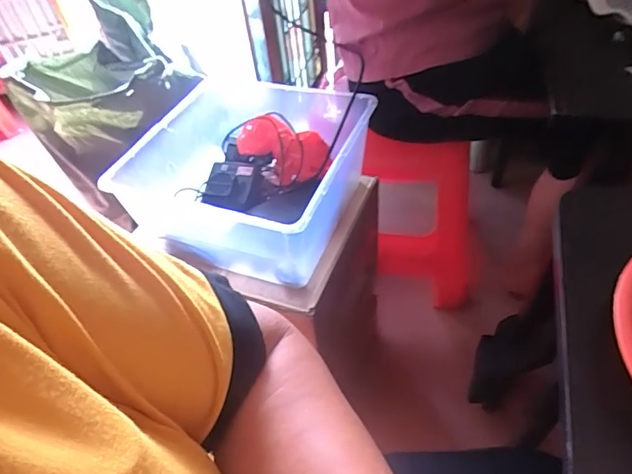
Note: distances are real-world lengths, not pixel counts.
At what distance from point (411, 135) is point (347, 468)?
0.706m

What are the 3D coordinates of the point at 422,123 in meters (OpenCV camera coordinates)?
(0.182, -0.194, 0.814)

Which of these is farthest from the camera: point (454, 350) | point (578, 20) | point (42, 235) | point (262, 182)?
point (454, 350)

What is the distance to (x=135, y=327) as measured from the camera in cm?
20.9

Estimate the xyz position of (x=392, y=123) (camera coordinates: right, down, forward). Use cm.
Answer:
(13.5, -20.1, 84.1)

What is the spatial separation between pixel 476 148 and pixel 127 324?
4.618ft

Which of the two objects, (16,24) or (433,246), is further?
(16,24)

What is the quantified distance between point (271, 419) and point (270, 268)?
15.27 inches

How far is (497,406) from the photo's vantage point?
100.6 cm

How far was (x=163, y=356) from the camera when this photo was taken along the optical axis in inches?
8.65

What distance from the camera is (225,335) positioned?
256 millimetres

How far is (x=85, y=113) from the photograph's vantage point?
37.84 inches

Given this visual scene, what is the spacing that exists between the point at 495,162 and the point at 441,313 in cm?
54.4

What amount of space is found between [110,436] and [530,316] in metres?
0.724

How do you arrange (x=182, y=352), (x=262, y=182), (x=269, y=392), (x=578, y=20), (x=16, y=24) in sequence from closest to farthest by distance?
(x=182, y=352) → (x=269, y=392) → (x=578, y=20) → (x=262, y=182) → (x=16, y=24)

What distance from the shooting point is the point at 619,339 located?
266mm

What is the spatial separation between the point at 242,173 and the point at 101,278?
55.9 cm

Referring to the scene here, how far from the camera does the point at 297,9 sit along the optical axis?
1.370 meters

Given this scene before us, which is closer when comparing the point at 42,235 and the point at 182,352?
the point at 42,235

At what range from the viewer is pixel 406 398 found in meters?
1.094

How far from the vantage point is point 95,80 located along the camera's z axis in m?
1.132

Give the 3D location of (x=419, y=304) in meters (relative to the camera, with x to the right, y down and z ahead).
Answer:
(0.238, 0.155, 1.095)

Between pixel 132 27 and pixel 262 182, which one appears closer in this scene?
pixel 262 182
